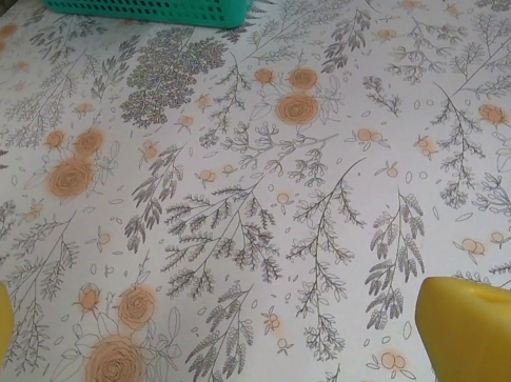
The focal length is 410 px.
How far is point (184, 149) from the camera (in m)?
0.376
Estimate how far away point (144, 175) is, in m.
0.366
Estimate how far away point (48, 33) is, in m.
0.532
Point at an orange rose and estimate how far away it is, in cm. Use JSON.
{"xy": [114, 369], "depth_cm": 27.2}
